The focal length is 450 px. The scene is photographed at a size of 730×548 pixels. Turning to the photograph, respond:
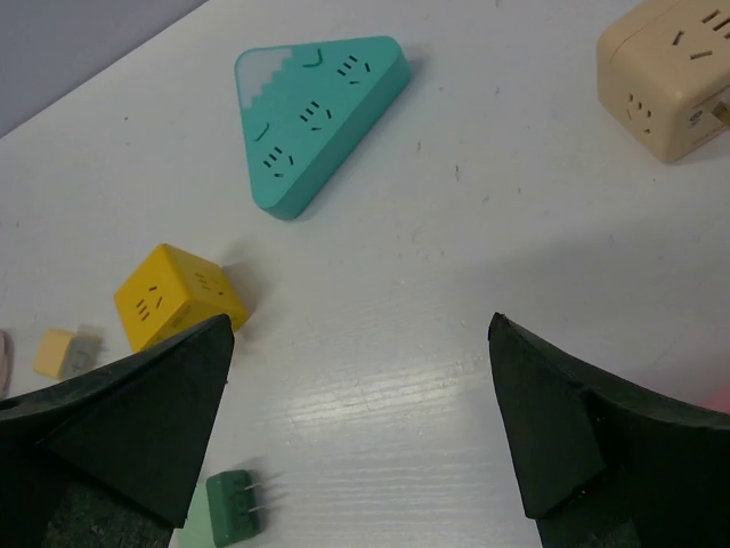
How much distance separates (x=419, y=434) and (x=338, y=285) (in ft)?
0.361

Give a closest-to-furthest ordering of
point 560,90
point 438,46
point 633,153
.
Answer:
point 633,153 → point 560,90 → point 438,46

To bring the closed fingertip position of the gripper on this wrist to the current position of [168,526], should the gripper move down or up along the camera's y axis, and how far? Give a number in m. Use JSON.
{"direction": "down", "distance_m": 0.042}

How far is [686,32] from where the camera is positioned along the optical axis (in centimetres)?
19.5

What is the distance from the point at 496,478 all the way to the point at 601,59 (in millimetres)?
217

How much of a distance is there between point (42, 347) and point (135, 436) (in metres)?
0.391

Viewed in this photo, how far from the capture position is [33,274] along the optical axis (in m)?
0.491

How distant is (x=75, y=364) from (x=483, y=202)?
0.370m

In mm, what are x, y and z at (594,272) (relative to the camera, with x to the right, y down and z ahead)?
(117, 0, 236)

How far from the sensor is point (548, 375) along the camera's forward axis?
98 millimetres

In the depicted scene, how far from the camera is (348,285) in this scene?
303 millimetres

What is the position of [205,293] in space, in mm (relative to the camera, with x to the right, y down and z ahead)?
(-114, 15, 303)

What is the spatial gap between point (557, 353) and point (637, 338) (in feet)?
0.453

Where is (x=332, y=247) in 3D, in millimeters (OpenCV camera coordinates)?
(-29, -17, 318)

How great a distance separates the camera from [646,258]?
0.227 metres

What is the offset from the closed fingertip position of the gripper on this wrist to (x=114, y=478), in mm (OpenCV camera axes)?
(-44, 21, -65)

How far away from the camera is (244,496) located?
11.01 inches

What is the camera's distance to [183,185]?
16.39 inches

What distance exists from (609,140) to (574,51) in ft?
0.228

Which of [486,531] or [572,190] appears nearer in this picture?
[486,531]

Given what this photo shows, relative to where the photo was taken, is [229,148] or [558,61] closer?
[558,61]

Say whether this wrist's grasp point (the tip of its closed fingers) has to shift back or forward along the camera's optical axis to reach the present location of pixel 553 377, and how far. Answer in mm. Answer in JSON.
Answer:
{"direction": "back", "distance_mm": 54}

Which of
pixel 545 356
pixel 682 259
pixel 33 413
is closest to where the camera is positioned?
pixel 33 413

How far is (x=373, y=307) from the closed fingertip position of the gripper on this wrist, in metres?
0.140

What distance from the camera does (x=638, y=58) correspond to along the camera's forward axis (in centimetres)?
20.3

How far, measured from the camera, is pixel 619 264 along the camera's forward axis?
0.231 m

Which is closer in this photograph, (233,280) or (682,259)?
(682,259)
